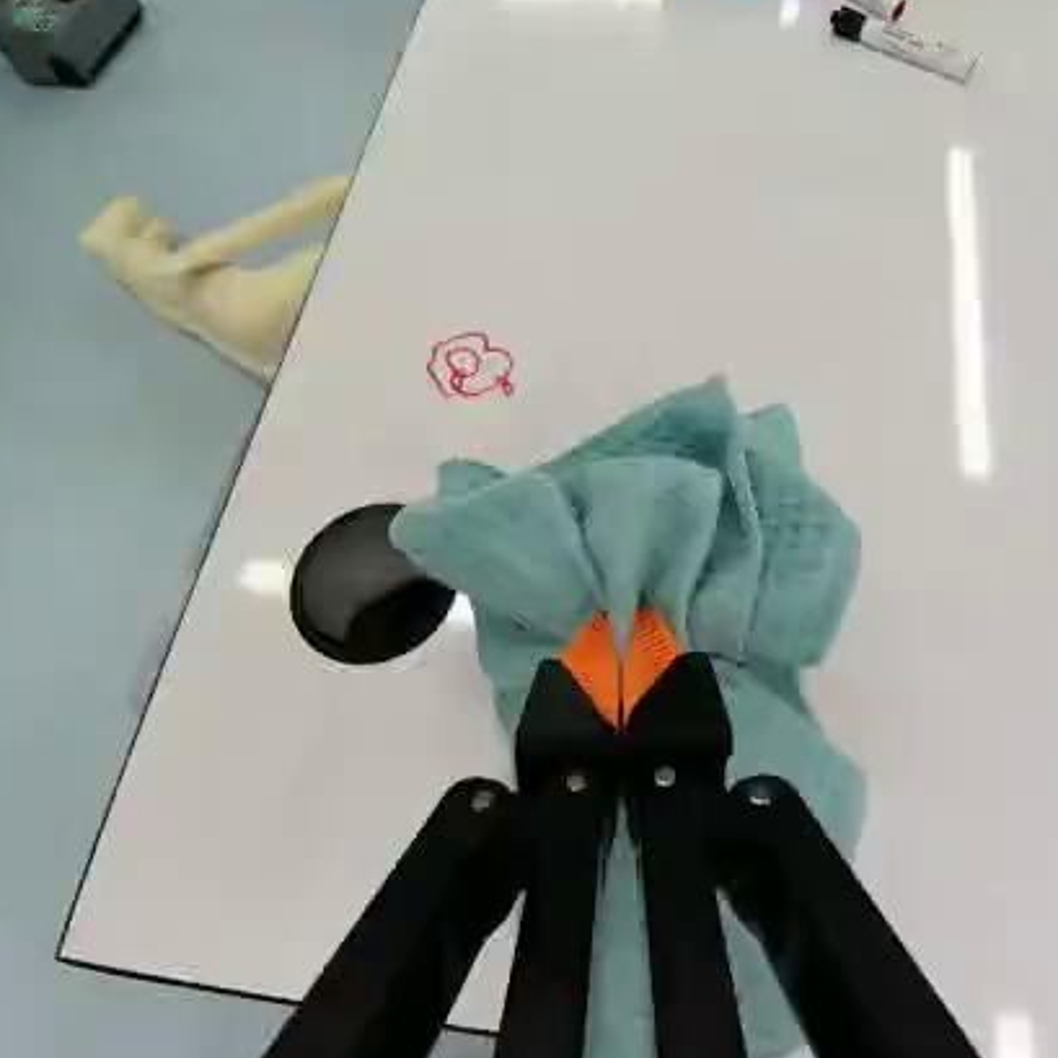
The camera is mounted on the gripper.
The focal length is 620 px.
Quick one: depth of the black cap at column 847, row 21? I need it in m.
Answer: 0.494 m.
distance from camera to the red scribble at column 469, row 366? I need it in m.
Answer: 0.383 m.
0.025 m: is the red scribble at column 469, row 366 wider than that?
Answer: Yes.
